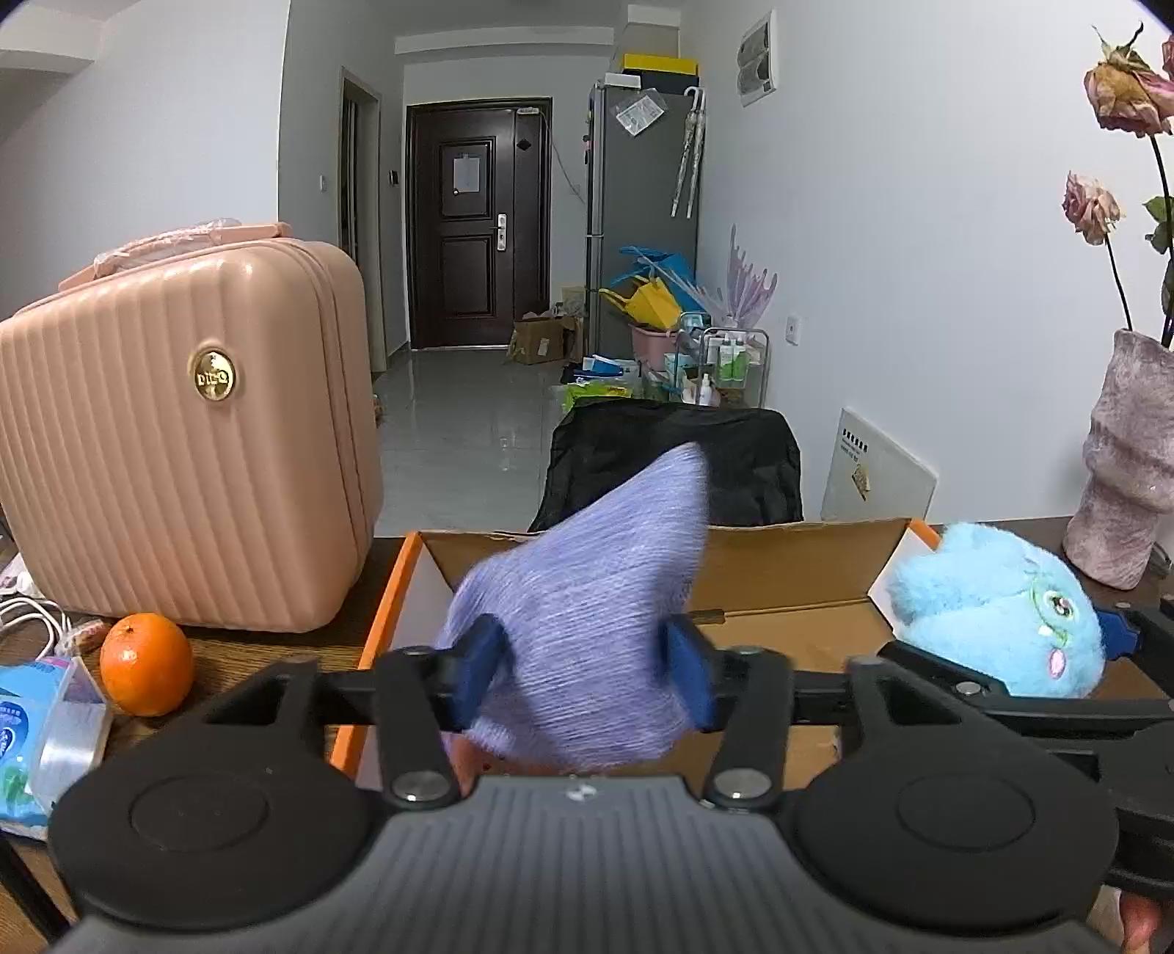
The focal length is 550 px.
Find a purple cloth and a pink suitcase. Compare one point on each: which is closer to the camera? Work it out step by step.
Purple cloth: at (580, 597), depth ≈ 14.0 cm
Pink suitcase: at (189, 448), depth ≈ 23.4 cm
Depths: 14.0 < 23.4
Closer: purple cloth
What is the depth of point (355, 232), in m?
3.106
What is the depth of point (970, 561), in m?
0.153
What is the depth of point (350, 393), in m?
0.308
